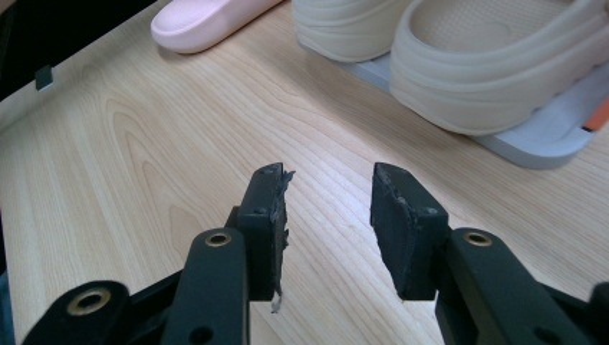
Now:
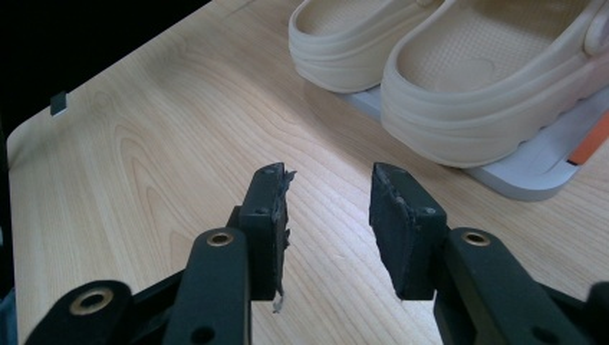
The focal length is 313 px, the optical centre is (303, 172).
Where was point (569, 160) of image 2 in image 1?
[584, 126]
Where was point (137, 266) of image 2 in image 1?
[135, 241]
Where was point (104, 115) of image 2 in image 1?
[93, 89]
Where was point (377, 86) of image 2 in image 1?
[383, 56]
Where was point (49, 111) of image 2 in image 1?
[34, 85]
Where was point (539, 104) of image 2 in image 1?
[558, 66]
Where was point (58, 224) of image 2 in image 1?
[49, 201]
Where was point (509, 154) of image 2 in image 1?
[522, 121]
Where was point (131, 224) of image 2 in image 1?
[127, 199]
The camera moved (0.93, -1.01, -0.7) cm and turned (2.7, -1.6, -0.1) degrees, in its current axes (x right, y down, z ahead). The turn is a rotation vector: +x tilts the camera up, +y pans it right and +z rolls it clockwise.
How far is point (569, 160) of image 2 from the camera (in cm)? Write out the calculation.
In image 1: (584, 126)
Lens distortion: small
With the camera's turn undone = (584, 126) rotated by (-2.7, 1.6, 0.1) degrees = (599, 140)
Parallax in x = 599 − 569 = 30 px
Pixels from centre = 599 − 303 = 296 px
Depth = (focal length × move right − pixels from centre × move ahead) ÷ parallax = (313 × 0.93 − 296 × (-0.7)) ÷ 30 = (291.09 − (-207.2)) ÷ 30 = 498.29 ÷ 30 = 16.6 cm
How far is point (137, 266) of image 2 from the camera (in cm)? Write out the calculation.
In image 1: (135, 241)
Lens distortion: small
With the camera's turn undone = (135, 241) rotated by (-2.7, 1.6, 0.1) degrees = (144, 255)
Parallax in y = 255 − 266 = -11 px
Pixels from centre = 255 − 172 = 83 px
Depth = (focal length × move down − pixels from centre × move ahead) ÷ parallax = (313 × (-1.01) − 83 × (-0.7)) ÷ (-11) = (-316.13 − (-58.1)) ÷ (-11) = -258.03 ÷ (-11) = 23.5 cm
